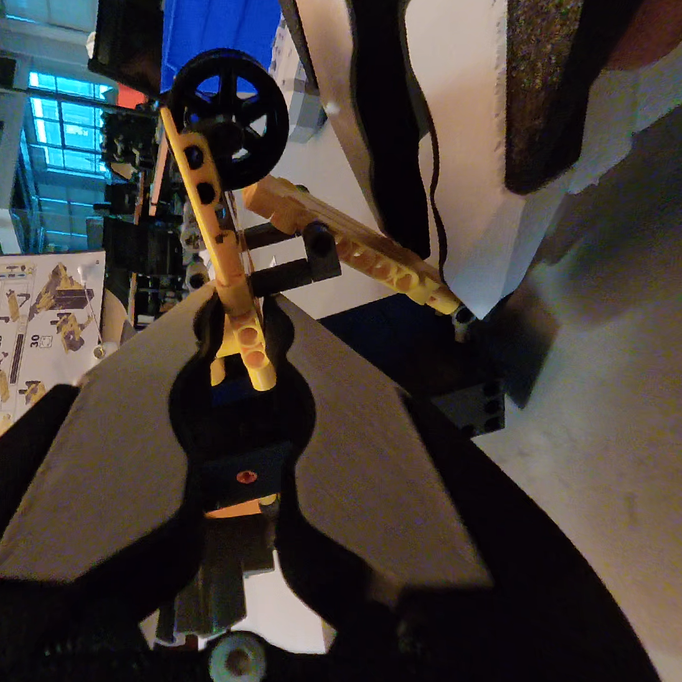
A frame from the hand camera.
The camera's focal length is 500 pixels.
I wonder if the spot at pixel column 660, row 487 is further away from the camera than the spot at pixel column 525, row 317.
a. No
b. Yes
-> a
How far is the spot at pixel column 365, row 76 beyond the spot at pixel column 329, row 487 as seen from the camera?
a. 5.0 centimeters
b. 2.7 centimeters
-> a
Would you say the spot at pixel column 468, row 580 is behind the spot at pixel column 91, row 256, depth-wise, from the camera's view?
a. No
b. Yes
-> a
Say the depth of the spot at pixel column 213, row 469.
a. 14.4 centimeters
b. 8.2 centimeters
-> a
